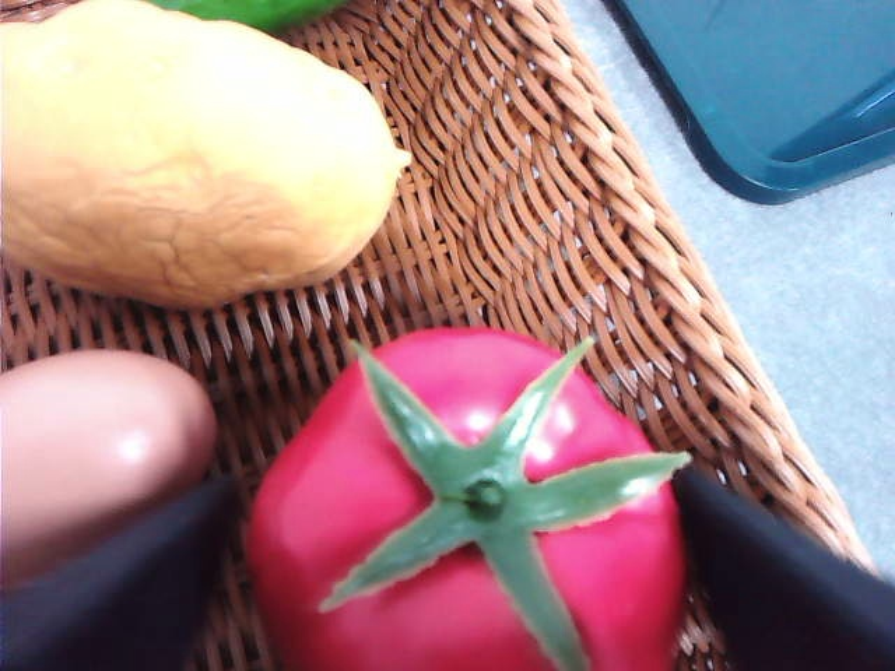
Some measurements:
Query: The gripper must shift which way to line up with the tomato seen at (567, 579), left or right?
Result: right
Query: How far left or right of the fingertips is the green pepper? Measure in centimetres. Roughly is fine.
Result: 5 cm to the left
Query: Looking down from my wrist, is the wicker basket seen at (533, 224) off to my left? Reply YES or NO.
Result: NO
